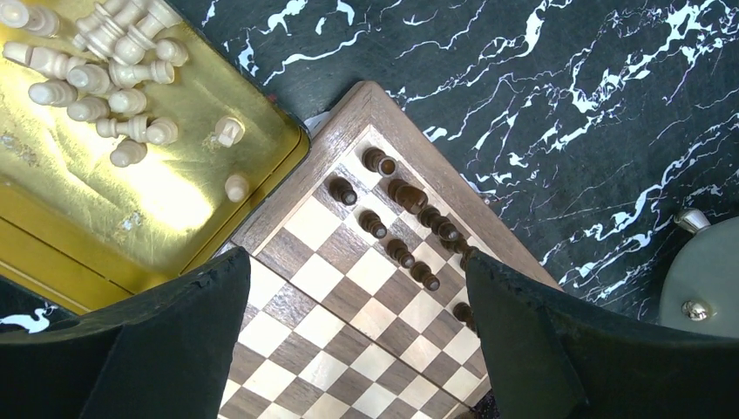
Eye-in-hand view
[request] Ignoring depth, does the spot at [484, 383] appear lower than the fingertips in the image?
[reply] Yes.
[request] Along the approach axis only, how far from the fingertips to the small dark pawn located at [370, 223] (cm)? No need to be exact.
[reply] It's 8 cm.
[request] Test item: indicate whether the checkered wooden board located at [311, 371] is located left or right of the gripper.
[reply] Left, no doubt.
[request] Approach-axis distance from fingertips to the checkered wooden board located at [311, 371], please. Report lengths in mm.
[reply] Approximately 13 mm.
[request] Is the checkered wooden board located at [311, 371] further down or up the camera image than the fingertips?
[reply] In the camera image, the checkered wooden board located at [311, 371] appears further down.
